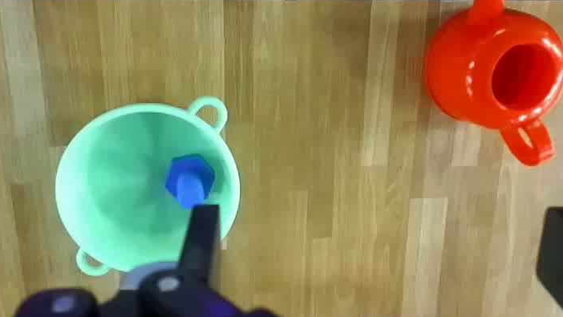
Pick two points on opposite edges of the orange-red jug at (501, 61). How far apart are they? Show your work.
Physical size ≈ 11.5 cm
Edge pixels: (449, 19), (553, 104)
Size in pixels = √((553 − 449)² + (104 − 19)²) = 134 px
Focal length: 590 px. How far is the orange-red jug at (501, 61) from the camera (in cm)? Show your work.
Distance from the camera = focal length × physical size ÷ size in pixels = 590 × 11.5 ÷ 134 = 50.6 cm
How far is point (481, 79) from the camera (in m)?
0.487
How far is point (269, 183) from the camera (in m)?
0.577
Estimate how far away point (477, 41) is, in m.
0.489
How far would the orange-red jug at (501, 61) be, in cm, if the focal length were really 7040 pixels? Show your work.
Distance from the camera = focal length × physical size ÷ size in pixels = 7040 × 11.5 ÷ 134 = 604.2 cm
